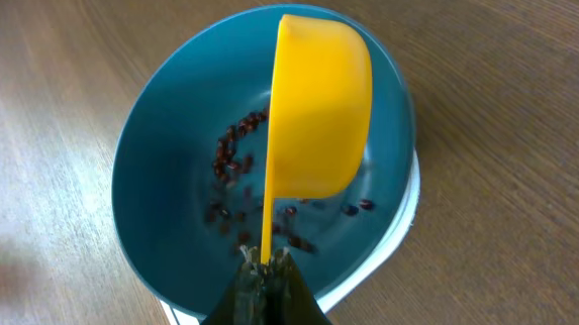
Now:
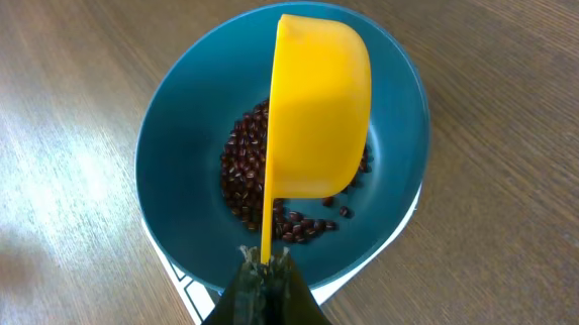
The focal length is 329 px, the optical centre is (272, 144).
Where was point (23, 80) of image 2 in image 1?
[28, 91]
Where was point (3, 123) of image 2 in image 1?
[7, 134]
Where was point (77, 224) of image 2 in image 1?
[70, 236]
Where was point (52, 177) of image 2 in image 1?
[49, 187]
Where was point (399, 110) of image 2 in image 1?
[386, 117]
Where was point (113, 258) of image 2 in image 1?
[103, 272]
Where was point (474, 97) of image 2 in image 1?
[477, 103]
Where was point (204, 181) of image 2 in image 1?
[189, 193]
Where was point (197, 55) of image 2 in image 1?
[179, 62]
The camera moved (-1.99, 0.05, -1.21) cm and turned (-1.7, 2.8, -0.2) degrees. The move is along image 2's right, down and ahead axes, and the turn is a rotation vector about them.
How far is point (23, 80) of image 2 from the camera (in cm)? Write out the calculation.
In image 1: (28, 91)
Lens distortion: small
With the camera's turn undone = (28, 91) rotated by (1.7, -2.8, 0.2) degrees = (1, 78)
Shift in x = 1 − 23 = -22 px
Pixels from centre = 1 − 272 = -271 px
Depth = (focal length × move right − pixels from centre × move ahead) / shift = (329 × (-1.99) − (-271) × (-1.21)) / (-22) = (-654.71 − 327.91) / (-22) = -982.62 / (-22) = 44.7 cm
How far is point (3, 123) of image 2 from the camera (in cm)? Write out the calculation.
In image 1: (7, 134)
Lens distortion: small
With the camera's turn undone = (7, 134) rotated by (1.7, -2.8, 0.2) degrees = (-21, 123)
Shift in x = -21 − 3 = -24 px
Pixels from centre = -21 − 272 = -293 px
Depth = (focal length × move right − pixels from centre × move ahead) / shift = (329 × (-1.99) − (-293) × (-1.21)) / (-24) = (-654.71 − 354.53) / (-24) = -1009.24 / (-24) = 42.1 cm
